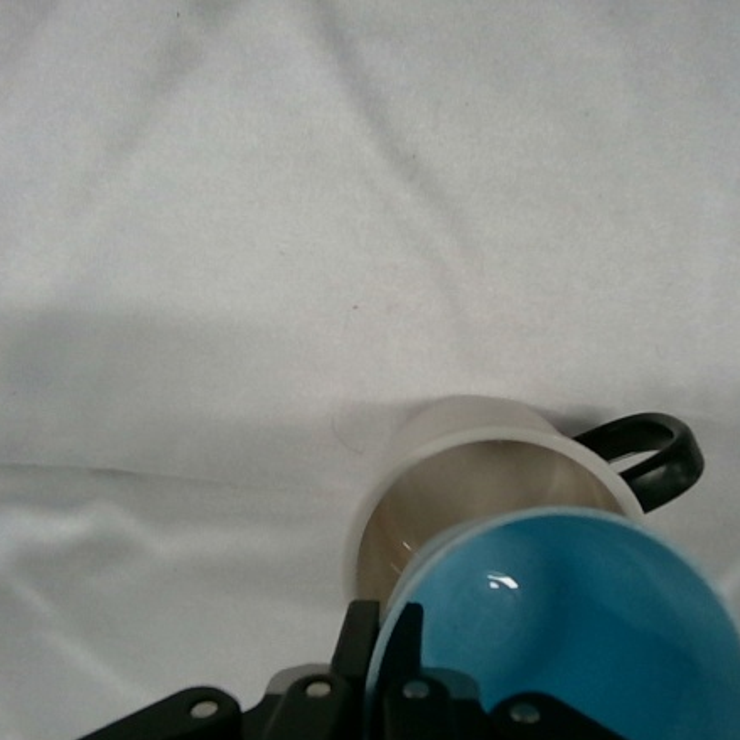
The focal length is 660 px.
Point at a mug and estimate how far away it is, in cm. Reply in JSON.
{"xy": [474, 455], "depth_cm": 25.9}
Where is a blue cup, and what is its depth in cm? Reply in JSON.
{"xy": [563, 602], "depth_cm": 19.0}
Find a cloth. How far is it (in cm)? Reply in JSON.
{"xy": [196, 240], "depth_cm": 26.3}
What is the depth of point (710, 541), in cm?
28.4
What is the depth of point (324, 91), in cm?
25.3
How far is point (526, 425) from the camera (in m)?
0.251
